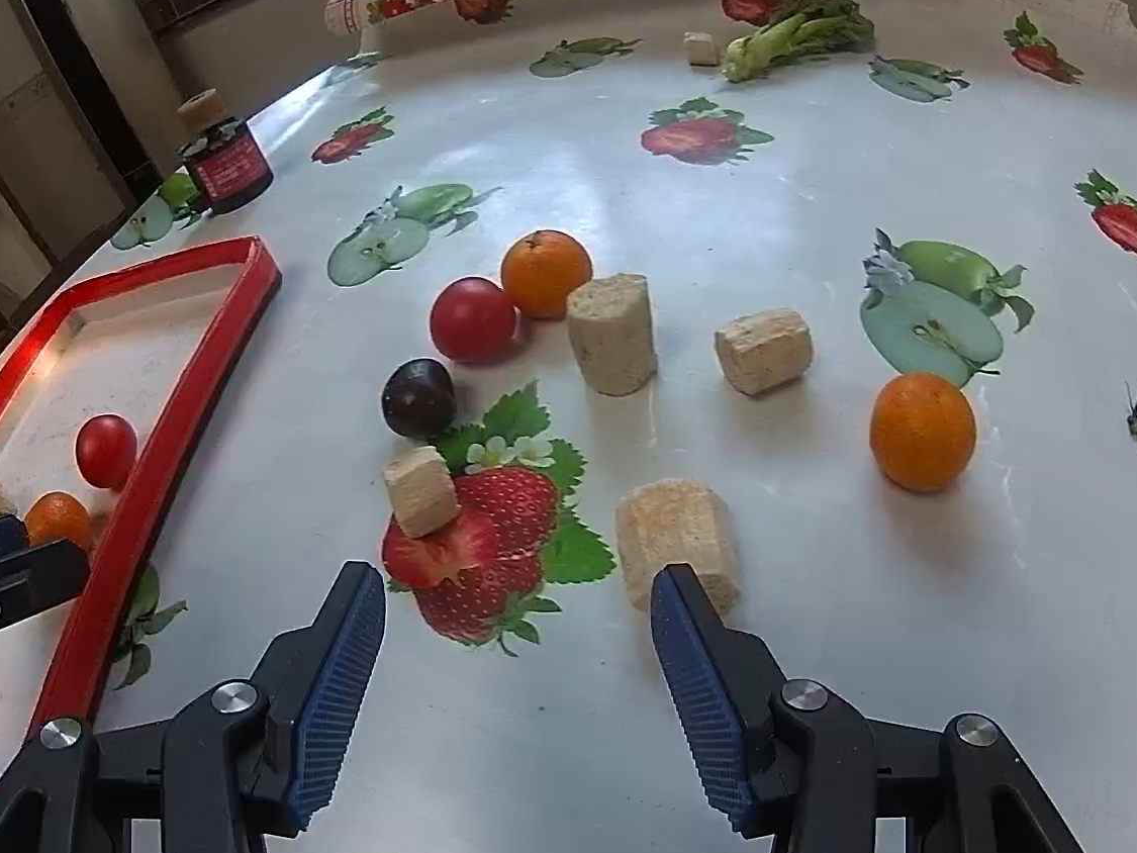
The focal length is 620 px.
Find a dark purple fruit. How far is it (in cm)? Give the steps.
Pixel: (421, 401)
Opposite edges: (382, 404), (455, 395)
Size in pixels = sqrt((455 - 382)^2 + (404 - 395)^2) = 74 px
Physical size ≈ 2.5 cm
Depth = focal length * physical size / size in pixels = 620 * 2.5 / 74 = 20.9 cm
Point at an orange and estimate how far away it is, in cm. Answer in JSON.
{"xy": [921, 429], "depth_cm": 14.6}
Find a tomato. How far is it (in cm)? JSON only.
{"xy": [106, 443], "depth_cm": 23.5}
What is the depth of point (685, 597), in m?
0.099
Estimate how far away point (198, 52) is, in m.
1.620
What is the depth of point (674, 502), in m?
0.153
